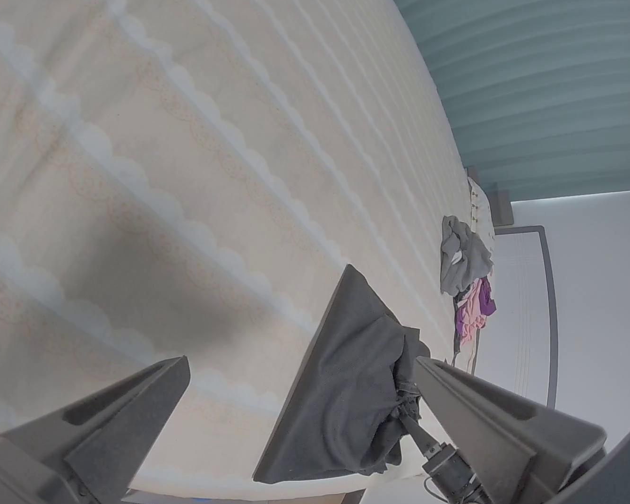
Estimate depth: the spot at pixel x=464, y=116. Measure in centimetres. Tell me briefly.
Approximately 128.1 cm.

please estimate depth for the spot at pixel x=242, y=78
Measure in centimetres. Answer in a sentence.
It's about 17.2 cm away.

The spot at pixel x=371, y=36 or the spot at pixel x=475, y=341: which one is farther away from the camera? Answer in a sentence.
The spot at pixel x=475, y=341 is the farther one.

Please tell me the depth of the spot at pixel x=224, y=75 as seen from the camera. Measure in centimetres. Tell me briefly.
Depth: 15.9 cm.

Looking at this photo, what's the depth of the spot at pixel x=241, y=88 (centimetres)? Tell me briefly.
About 17.2 cm from the camera.

